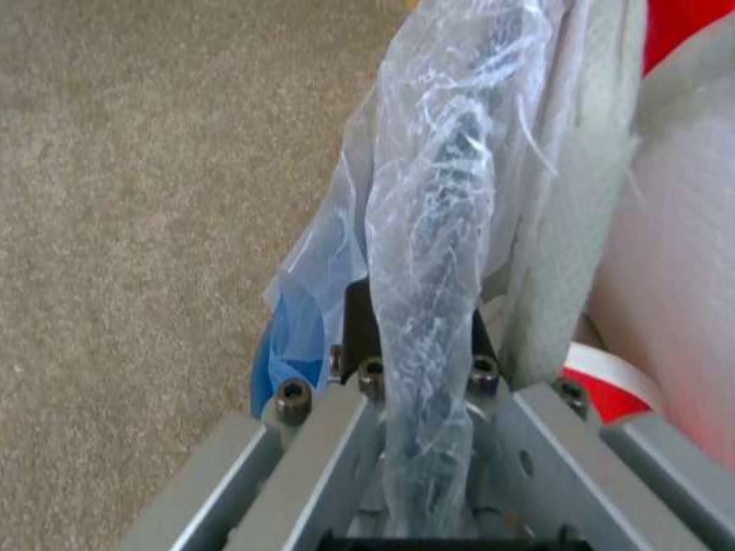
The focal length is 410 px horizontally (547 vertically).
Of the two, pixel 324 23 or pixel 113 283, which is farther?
pixel 324 23

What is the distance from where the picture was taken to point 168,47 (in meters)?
0.428

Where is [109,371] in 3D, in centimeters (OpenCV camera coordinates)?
(-21.5, 6.0, 33.7)

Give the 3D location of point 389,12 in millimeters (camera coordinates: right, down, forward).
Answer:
(25, -227, 466)

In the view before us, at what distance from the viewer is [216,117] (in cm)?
41.0

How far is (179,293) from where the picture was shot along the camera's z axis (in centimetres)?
35.9

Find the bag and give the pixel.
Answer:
(431, 248)

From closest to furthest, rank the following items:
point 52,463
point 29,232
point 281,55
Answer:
point 52,463
point 29,232
point 281,55

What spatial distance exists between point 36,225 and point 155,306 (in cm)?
12.6

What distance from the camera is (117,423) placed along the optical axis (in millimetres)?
327

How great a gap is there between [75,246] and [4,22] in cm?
22.2

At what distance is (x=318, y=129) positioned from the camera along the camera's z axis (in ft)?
1.368

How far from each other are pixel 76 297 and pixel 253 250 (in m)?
0.153

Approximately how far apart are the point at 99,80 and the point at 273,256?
0.232 m

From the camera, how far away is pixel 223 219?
38.1 centimetres

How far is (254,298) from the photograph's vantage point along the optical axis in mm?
364

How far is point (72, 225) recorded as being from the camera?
365mm

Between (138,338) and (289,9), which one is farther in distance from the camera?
(289,9)
